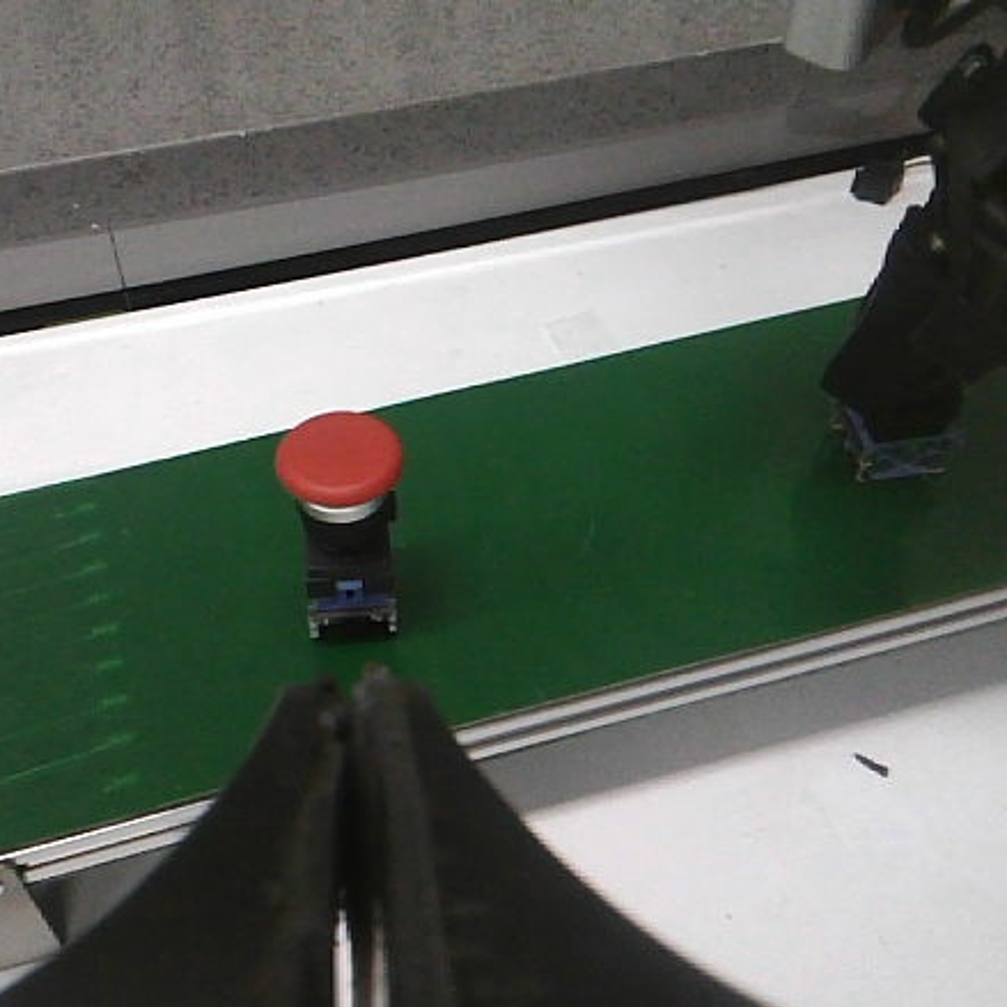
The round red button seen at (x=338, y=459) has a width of 37 mm.
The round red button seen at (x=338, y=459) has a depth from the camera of 330 mm.
